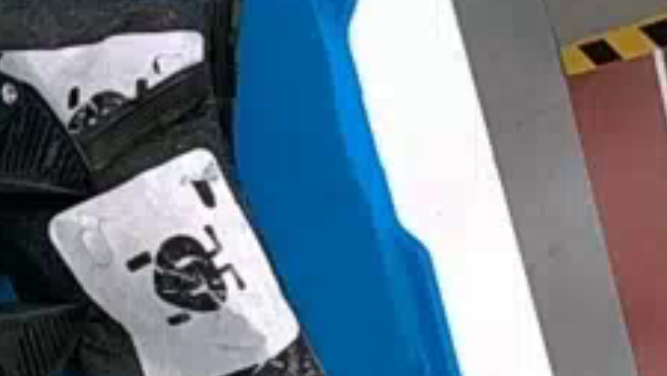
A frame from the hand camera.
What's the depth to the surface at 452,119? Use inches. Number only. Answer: 15.0
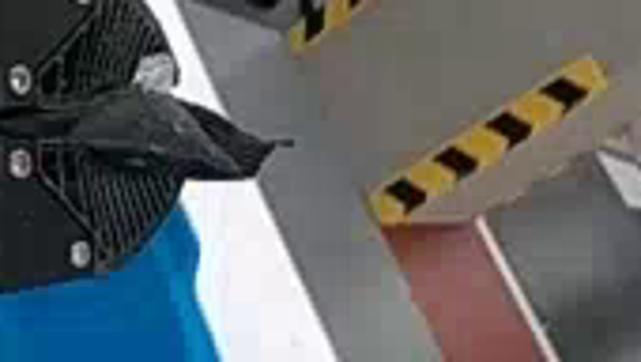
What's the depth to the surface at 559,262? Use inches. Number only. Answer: 156.9
